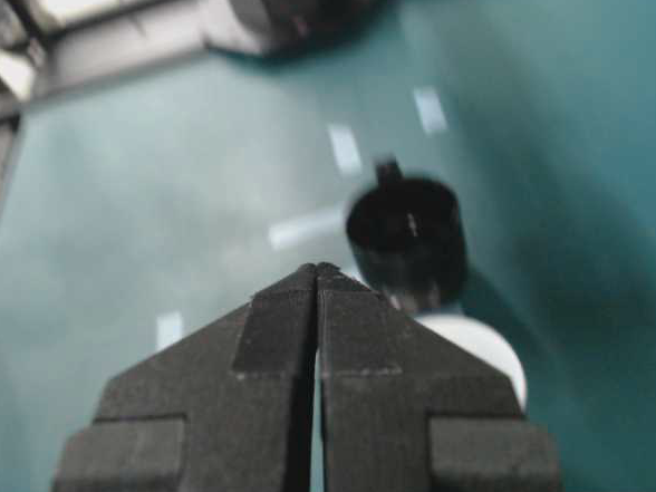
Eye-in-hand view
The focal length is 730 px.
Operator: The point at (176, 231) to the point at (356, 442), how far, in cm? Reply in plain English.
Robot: The real-world distance between the point at (176, 231) and the point at (356, 442) is approximately 51.4 cm.
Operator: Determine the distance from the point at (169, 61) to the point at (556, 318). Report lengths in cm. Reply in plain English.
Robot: The distance from the point at (169, 61) to the point at (556, 318) is 50.4 cm.
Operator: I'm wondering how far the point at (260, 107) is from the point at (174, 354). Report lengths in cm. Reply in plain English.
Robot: Straight-line distance, the point at (174, 354) to the point at (260, 107): 58.6 cm.
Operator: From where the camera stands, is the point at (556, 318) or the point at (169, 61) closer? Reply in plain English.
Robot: Of the point at (556, 318) and the point at (169, 61), nearest the camera position is the point at (556, 318).
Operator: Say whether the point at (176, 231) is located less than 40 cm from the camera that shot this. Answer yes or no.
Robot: no
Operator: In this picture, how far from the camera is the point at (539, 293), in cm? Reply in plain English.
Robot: The estimated depth of the point at (539, 293) from the camera is 44.7 cm.
